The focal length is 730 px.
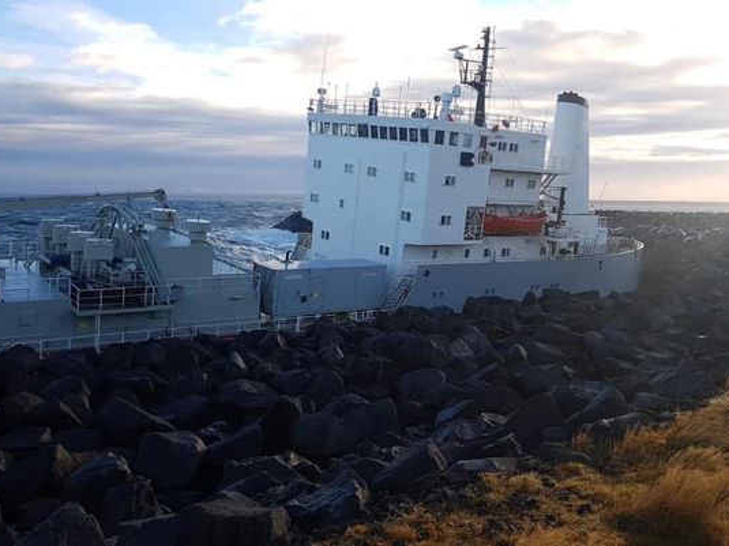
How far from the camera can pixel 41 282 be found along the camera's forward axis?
19405mm

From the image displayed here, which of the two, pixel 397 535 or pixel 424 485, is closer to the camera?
pixel 397 535

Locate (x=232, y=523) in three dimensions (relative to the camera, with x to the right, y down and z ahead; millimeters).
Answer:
(-1353, 2564, 7429)

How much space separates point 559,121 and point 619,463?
23958mm

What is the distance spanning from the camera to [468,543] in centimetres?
755

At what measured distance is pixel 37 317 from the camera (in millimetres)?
17093

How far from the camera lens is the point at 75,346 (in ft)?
56.7

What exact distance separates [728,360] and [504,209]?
10.6 metres

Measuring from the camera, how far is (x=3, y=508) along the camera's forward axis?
396 inches

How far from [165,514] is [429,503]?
3534mm

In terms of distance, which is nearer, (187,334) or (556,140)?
(187,334)

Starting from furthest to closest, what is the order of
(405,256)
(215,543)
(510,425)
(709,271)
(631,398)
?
1. (709,271)
2. (405,256)
3. (631,398)
4. (510,425)
5. (215,543)

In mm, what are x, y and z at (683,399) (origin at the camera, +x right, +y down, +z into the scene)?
(5875, 2337, 13695)

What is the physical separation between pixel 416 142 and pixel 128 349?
11.3 meters

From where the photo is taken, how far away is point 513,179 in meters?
27.6

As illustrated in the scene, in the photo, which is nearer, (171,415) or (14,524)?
(14,524)

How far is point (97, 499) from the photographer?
981cm

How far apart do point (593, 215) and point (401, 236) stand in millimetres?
12743

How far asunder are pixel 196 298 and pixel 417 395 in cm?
705

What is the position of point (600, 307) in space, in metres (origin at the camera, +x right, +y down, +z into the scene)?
(8.10, 1.17, 25.45)

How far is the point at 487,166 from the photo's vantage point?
965 inches

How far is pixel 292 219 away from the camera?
31377 millimetres

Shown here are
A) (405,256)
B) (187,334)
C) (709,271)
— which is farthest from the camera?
(709,271)
